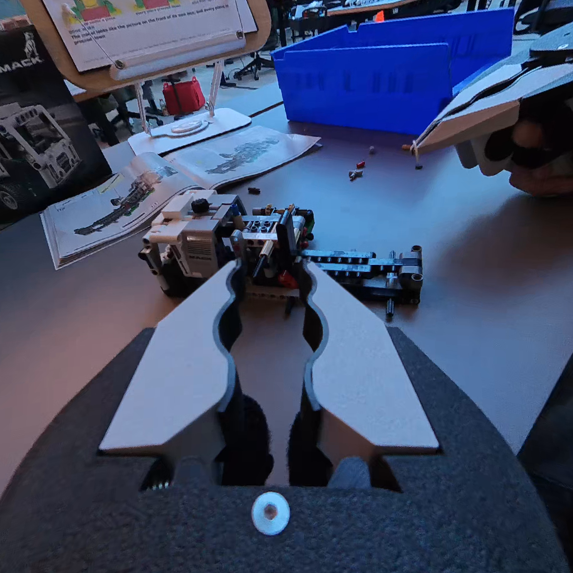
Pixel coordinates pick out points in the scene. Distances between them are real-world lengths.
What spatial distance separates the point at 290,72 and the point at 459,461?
22.92 inches

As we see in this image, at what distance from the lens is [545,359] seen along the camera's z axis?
0.186 meters

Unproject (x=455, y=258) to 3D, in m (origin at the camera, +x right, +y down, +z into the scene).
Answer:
(0.135, -0.021, 0.257)

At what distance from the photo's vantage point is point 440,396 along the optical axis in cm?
7.4

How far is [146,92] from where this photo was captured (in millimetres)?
3762

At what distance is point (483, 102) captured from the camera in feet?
0.739

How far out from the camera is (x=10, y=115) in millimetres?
392

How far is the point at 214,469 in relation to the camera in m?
0.150

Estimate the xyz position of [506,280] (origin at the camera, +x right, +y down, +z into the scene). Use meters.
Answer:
(0.159, -0.003, 0.233)

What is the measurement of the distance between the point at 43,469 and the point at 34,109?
0.531m

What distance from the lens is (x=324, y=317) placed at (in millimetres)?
101

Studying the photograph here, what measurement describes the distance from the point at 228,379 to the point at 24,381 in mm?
237

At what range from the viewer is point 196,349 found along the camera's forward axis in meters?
0.085

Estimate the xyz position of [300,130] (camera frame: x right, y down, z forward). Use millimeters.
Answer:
(21, -259, 532)

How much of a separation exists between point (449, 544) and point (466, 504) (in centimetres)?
1.1

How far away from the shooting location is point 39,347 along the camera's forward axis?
0.245 metres

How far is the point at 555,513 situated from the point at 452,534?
10.18 inches
